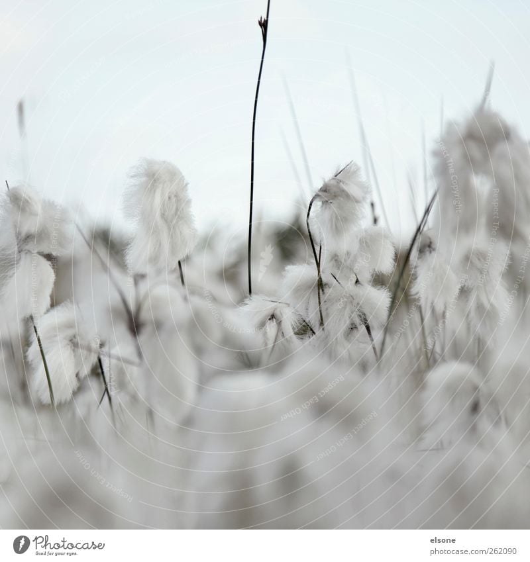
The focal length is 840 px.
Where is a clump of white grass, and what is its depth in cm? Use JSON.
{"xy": [158, 216], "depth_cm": 32.7}
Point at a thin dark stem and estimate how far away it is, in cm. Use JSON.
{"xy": [404, 266], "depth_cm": 33.5}
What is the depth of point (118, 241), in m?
0.331
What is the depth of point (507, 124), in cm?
34.3
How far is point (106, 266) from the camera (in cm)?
33.1
